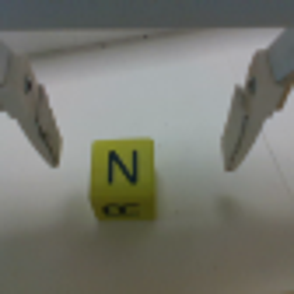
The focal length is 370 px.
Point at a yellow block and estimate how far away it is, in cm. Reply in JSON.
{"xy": [124, 183], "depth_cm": 18.8}
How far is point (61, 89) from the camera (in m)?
0.27
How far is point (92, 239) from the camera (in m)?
0.21
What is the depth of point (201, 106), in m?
0.25
